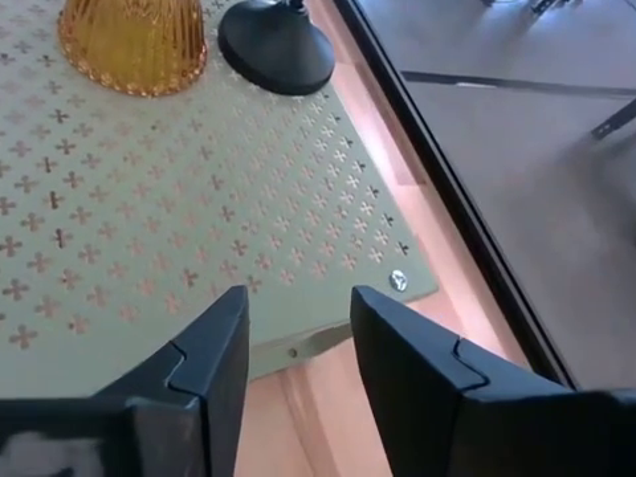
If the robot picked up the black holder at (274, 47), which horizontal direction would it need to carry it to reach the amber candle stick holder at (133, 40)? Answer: Left
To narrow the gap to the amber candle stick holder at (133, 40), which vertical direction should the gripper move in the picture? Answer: Up
